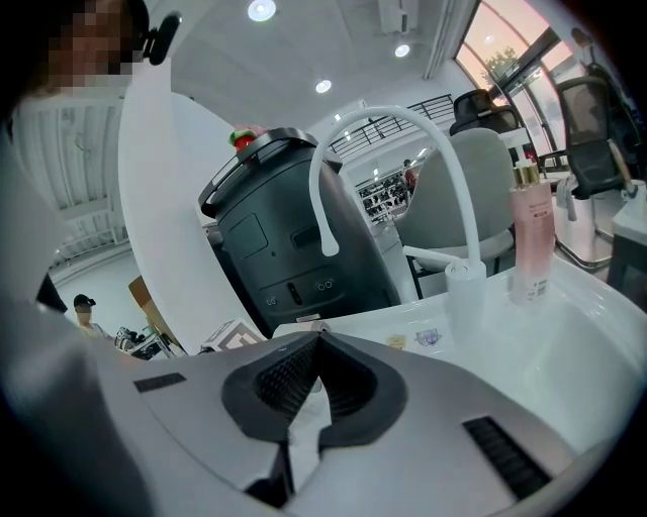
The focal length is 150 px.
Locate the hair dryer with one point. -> The camera can't see the hair dryer from here.
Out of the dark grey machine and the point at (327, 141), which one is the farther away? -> The dark grey machine.
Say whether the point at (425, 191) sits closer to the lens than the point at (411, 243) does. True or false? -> True.
